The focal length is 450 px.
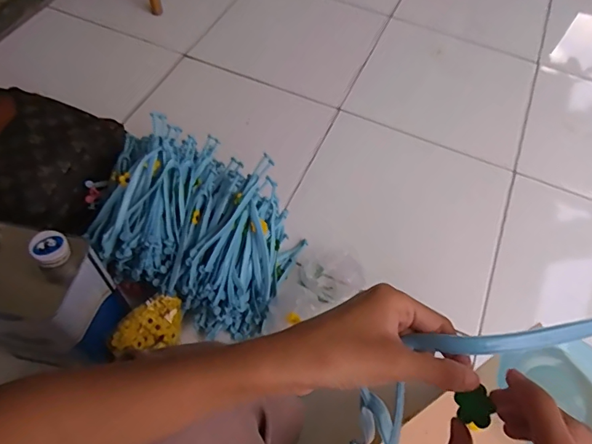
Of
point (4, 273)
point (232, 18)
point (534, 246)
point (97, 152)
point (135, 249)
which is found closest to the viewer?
point (4, 273)

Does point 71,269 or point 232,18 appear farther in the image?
point 232,18

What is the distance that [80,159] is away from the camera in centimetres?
71.6

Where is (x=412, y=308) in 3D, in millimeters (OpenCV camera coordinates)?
(71, 53, 277)

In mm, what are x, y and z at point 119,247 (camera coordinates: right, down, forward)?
(-254, 37, 656)

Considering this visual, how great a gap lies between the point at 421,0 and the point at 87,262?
1.146 meters

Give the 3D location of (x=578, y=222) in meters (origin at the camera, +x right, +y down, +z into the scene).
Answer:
(0.602, 0.001, 0.971)

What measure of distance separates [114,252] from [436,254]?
599mm

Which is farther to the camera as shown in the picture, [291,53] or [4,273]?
[291,53]

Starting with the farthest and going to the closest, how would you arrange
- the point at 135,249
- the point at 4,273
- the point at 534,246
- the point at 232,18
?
the point at 232,18 > the point at 534,246 > the point at 135,249 > the point at 4,273

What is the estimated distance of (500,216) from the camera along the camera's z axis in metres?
0.869

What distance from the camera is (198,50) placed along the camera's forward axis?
3.491 ft

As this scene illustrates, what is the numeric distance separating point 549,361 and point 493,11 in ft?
3.618

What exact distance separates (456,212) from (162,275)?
580 mm

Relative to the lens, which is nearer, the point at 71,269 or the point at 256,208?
the point at 71,269

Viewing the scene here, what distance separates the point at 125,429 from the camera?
25.7 centimetres

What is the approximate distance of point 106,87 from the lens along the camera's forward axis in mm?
1143

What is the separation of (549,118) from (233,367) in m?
1.077

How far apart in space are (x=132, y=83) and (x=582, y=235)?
111.7 cm

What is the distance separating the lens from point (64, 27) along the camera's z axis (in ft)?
3.452

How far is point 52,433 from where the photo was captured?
0.826 feet

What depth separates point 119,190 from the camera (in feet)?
2.204

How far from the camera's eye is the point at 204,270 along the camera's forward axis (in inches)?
26.19
